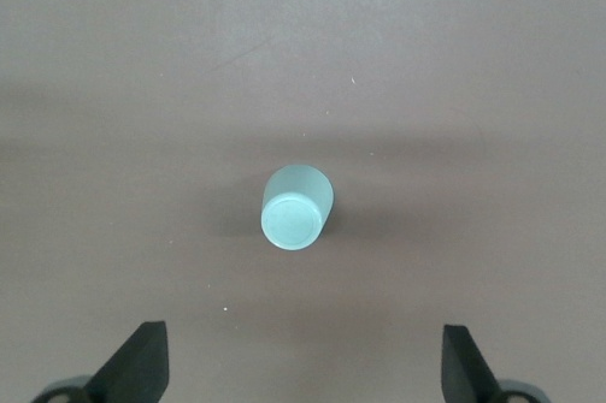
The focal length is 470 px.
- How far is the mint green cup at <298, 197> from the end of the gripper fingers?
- about 26.3 centimeters
